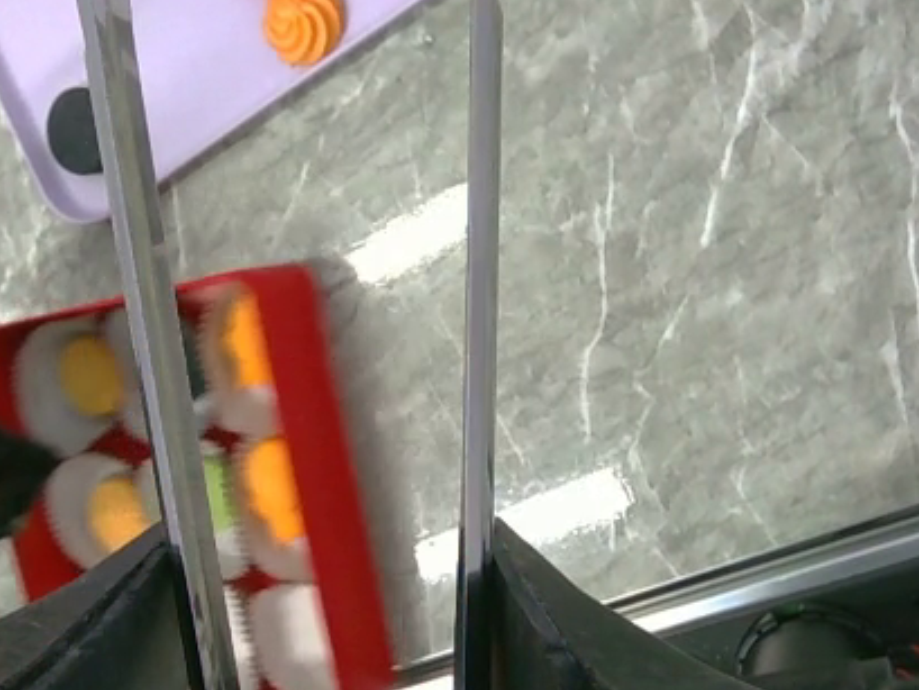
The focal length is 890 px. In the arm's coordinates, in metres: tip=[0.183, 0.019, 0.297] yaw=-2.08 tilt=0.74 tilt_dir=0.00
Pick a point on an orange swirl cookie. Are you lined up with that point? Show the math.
Orange swirl cookie: pixel (306, 3)
Where the gripper would land if lowered vertically: (619, 321)
Offset right in the picture: about -0.151 m
Offset up in the picture: about 0.145 m
Picture right, in the arm's axes = (cos(yaw), sin(yaw)) = (cos(-2.08), sin(-2.08)) = (-0.487, -0.873)
Picture up, in the arm's axes = (-sin(yaw), cos(yaw)) = (0.873, -0.487)
Move = offset right * picture right + offset up * picture up = -0.151 * (-0.487, -0.873) + 0.145 * (0.873, -0.487) = (0.200, 0.061) m
Goal = tip + move = (0.183, 0.019) + (0.200, 0.061) = (0.383, 0.080) m
Length of the move = sqrt(0.200^2 + 0.061^2) = 0.209 m
Lined up (within 0.02 m)? 0.209 >= 0.02, so no
